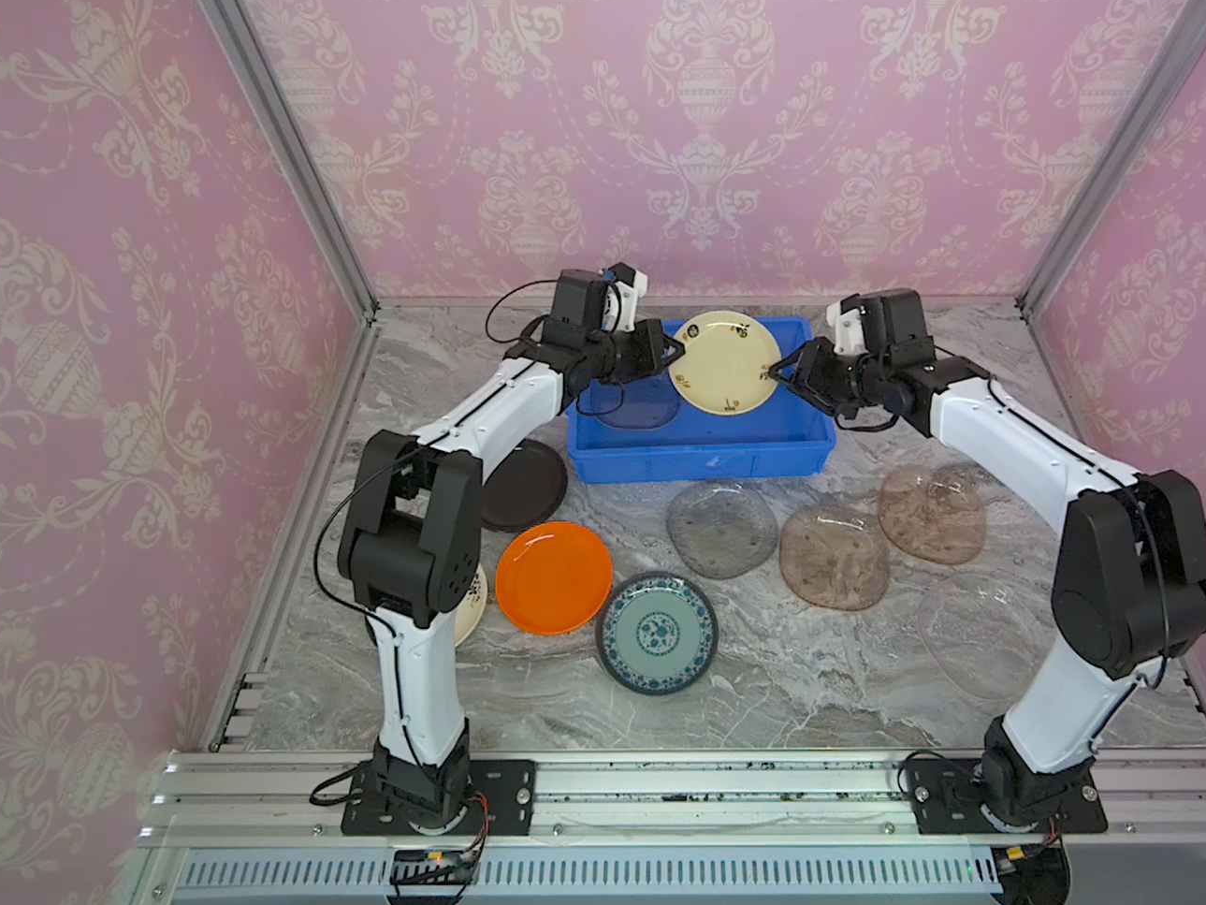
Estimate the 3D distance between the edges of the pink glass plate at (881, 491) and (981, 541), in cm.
14.3
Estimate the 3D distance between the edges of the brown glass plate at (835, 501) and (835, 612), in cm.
15.3
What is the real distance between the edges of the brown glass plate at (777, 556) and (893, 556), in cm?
15.4
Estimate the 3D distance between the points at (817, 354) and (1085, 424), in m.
0.601
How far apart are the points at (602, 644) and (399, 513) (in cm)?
39.2
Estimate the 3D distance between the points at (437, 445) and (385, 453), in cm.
3.9
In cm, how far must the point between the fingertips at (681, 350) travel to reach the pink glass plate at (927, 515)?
41.7
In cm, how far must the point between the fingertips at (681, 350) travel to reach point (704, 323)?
4.9
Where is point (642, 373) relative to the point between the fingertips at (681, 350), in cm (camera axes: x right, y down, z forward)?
-5.1, 3.1, -9.0
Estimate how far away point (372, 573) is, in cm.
53.4
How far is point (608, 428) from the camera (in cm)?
103.8
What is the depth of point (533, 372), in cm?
68.5
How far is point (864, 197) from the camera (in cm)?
110.4
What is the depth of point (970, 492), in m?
0.988
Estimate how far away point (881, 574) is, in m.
0.906
